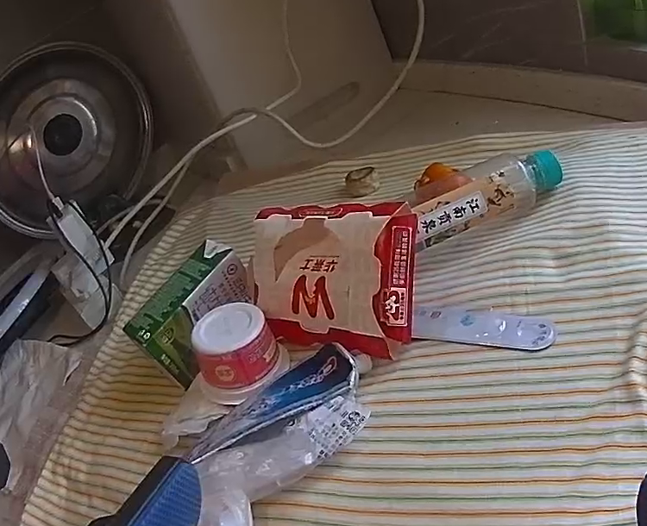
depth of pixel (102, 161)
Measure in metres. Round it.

Roughly 0.77 m.

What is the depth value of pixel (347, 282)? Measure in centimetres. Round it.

Roughly 35 cm.

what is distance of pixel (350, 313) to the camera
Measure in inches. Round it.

Roughly 14 in.

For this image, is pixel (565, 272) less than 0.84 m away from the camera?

Yes.

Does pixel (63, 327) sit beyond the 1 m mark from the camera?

No.

